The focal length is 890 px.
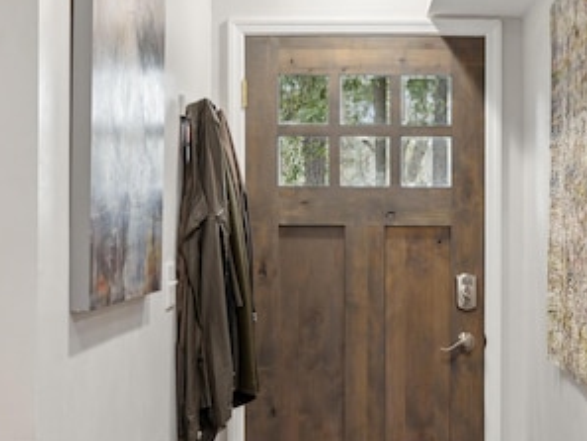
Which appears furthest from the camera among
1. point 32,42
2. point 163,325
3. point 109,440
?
point 163,325

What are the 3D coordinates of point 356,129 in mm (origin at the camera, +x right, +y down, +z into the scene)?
(253, -361, 3549)

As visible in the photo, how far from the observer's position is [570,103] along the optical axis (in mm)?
2583

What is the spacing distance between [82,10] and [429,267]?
6.77 feet

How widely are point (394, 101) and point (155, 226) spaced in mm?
1464

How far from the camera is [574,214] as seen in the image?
8.24ft

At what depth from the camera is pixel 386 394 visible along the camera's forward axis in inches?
140

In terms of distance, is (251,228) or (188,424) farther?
(251,228)

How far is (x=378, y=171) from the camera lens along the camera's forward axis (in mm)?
3553

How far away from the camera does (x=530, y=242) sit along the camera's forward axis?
3284 millimetres

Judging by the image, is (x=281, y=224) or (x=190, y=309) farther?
(x=281, y=224)

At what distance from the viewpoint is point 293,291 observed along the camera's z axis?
11.7 ft

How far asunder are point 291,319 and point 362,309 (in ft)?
0.94

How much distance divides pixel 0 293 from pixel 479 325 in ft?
7.63

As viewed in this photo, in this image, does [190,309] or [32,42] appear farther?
[190,309]

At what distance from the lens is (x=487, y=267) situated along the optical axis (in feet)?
11.5

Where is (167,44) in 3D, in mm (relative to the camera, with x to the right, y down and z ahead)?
(-375, -525, 2721)

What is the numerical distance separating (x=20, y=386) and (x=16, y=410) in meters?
0.04

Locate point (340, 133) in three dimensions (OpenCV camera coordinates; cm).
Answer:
(19, -34, 355)

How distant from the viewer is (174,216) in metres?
2.81

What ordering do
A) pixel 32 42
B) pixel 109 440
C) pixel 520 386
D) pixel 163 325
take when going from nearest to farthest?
1. pixel 32 42
2. pixel 109 440
3. pixel 163 325
4. pixel 520 386

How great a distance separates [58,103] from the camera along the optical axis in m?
1.74

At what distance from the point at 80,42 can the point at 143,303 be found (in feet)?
2.78
